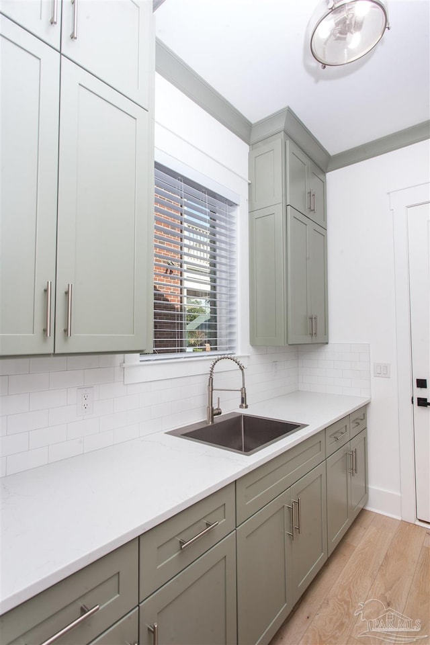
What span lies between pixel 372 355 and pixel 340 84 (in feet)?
6.44

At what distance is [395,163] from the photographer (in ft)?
8.97

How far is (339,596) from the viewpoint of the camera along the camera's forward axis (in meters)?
1.86

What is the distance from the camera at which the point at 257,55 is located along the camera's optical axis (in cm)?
193

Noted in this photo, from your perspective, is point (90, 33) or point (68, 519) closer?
point (68, 519)

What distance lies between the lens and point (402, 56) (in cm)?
196

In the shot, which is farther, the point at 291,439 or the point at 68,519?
the point at 291,439

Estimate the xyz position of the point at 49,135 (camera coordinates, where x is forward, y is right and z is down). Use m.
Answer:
(1.08, -0.53, -0.59)

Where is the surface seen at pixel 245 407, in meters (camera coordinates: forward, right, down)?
(1.85, 0.17, 0.46)

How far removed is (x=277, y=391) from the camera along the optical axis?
284cm

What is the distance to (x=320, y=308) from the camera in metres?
2.91

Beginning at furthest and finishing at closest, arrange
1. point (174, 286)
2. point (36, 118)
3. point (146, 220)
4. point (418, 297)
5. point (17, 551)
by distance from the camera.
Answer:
point (418, 297), point (174, 286), point (146, 220), point (36, 118), point (17, 551)

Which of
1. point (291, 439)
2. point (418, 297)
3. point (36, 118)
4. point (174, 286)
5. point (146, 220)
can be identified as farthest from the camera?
point (418, 297)

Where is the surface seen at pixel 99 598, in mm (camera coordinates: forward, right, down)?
(854, -289, 692)

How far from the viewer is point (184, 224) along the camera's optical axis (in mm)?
2160

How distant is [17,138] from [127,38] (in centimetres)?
68

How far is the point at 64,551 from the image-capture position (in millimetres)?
812

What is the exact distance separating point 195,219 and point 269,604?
2.08 meters

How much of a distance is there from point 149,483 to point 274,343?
1.50 m

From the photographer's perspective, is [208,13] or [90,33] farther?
[208,13]

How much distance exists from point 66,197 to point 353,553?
2.60 metres

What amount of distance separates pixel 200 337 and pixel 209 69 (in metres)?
1.62

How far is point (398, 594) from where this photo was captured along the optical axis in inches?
73.6
